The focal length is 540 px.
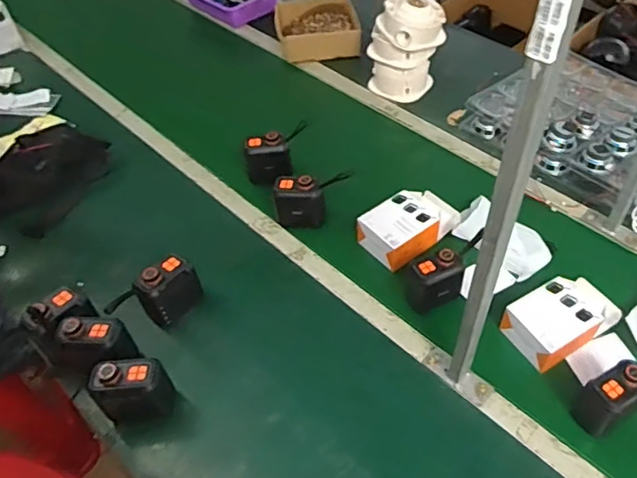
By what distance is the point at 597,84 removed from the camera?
1261 mm

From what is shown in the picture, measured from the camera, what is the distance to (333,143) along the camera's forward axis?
161.0 centimetres

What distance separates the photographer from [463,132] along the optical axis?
1.23m

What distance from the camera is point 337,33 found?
1441 mm

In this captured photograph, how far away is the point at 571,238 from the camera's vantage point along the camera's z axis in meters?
0.97

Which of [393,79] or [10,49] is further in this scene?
[10,49]

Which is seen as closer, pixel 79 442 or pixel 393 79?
pixel 393 79

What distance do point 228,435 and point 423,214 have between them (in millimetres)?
488

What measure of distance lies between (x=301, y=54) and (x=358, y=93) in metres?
0.23

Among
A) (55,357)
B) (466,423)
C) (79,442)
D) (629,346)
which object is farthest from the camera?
(79,442)

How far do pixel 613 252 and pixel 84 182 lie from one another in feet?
3.50

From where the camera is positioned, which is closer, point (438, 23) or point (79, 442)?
point (438, 23)

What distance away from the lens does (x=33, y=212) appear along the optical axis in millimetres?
1164

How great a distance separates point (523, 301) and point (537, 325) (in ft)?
0.15

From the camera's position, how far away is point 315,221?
1.08 m

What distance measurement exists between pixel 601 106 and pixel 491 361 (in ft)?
2.39

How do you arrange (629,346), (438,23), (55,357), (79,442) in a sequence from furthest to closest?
1. (79,442)
2. (438,23)
3. (55,357)
4. (629,346)

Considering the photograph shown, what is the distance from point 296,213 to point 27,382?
871 mm

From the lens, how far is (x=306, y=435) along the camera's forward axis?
75.9 cm

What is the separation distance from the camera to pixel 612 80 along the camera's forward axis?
1233 mm

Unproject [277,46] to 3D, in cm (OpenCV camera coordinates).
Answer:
(-10.7, -53.7, 155.5)

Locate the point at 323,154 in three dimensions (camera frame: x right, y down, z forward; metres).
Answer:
(0.019, -0.243, 1.575)

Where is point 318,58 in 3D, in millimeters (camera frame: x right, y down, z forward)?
(6, -476, 1457)
